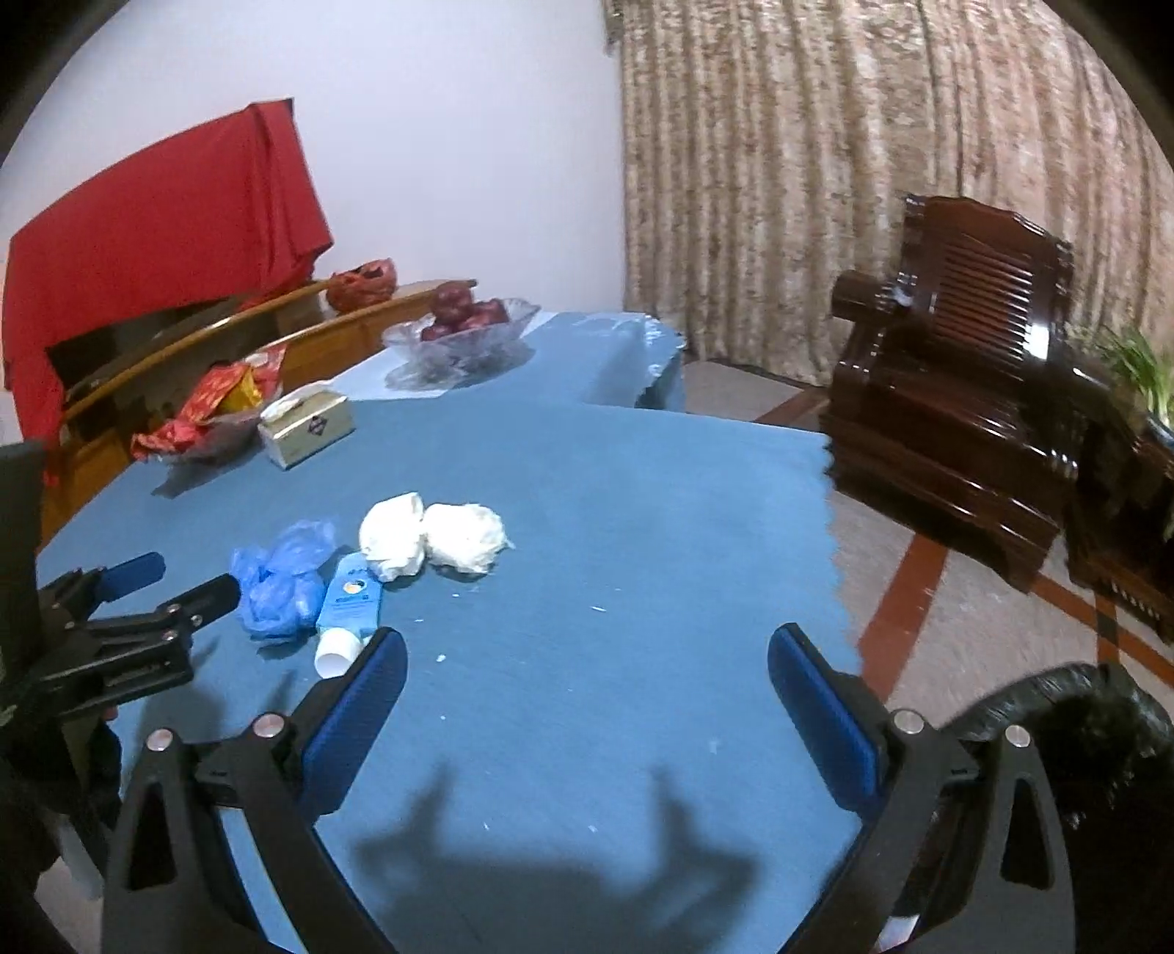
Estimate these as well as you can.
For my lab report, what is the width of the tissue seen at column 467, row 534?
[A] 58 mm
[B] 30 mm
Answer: A
